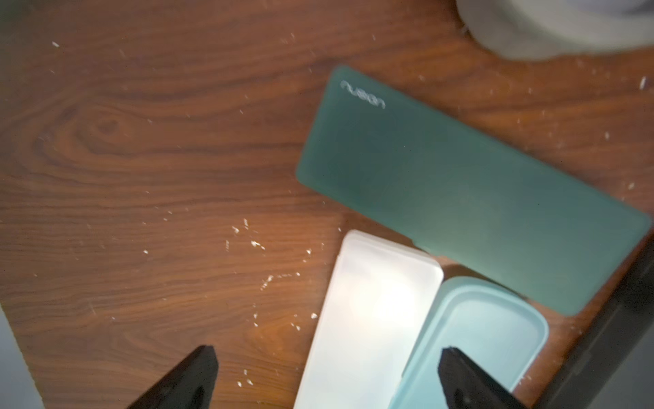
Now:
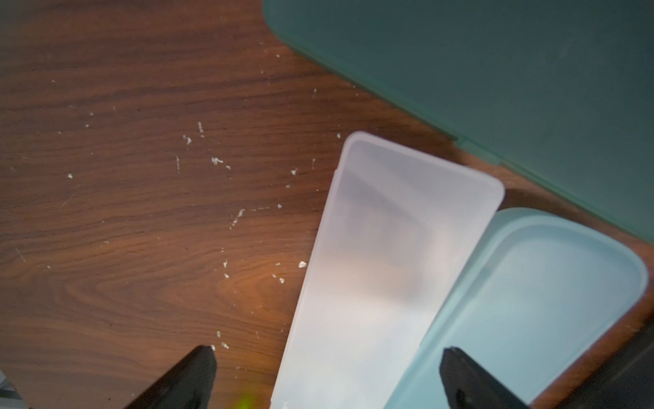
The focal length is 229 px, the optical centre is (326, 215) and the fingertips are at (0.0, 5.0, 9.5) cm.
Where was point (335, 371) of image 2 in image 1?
[339, 400]
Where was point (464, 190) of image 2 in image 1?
[418, 270]
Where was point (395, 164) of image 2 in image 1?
[376, 253]
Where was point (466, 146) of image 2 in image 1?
[418, 244]
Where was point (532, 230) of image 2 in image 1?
[468, 295]
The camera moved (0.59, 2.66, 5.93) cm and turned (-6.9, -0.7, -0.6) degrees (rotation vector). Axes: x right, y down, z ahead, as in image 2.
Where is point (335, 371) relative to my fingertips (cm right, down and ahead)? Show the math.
Match in image 1: (339, 400)
Lens distortion: small, but non-square pixels can throw off triangulation
Estimated depth ≈ 14.0 cm
Right of the camera ≈ 0.5 cm
Down from the camera ≈ 8.9 cm
From the fingertips = (right, down, depth) - fingertips = (0.5, 8.9, 14.0) - (0.0, 5.0, 9.5) = (0.5, 3.9, 4.5) cm
If I closed now, would that point be between the fingertips? no
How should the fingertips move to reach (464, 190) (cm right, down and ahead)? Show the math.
Match in image 1: (418, 270)
Lens distortion: small, but non-square pixels can throw off triangulation
Estimated depth ≈ 9.8 cm
Right of the camera = (x - centre x) · depth / focal length = (464 - 326) · 9.8 / 229 = 5.9 cm
Down from the camera = (y - centre y) · depth / focal length = (190 - 215) · 9.8 / 229 = -1.1 cm
From the fingertips = (right, down, depth) - fingertips = (5.9, -1.1, 9.8) - (0.0, 5.0, 9.5) = (5.9, -6.1, 0.3) cm
If I closed now, would that point be between the fingertips? no
